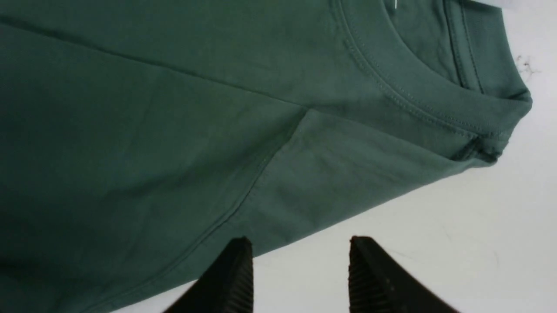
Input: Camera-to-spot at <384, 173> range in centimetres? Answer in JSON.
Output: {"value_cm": 23.4}
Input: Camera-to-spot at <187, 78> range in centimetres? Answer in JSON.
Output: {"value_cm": 24.0}
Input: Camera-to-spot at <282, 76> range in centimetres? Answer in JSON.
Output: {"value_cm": 23.6}
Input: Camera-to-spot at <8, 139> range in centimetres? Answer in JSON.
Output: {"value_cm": 25.9}
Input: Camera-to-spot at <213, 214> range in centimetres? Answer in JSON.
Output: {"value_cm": 25.8}
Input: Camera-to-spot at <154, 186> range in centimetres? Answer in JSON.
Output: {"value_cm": 25.7}
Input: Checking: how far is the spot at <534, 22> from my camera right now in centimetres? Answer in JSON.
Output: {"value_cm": 22.1}
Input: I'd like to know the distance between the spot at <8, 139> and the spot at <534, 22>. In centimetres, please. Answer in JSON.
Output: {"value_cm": 32.9}
